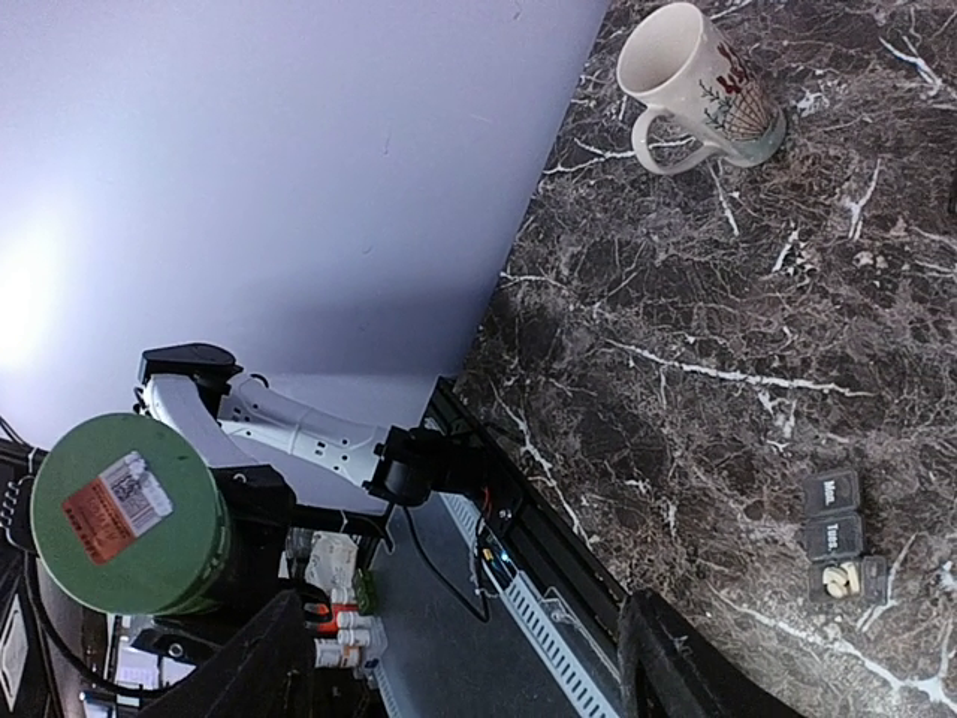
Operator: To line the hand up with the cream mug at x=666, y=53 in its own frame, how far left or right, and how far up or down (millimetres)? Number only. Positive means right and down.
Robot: 166, -166
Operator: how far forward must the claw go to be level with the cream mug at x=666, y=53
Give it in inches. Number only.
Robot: 14.3
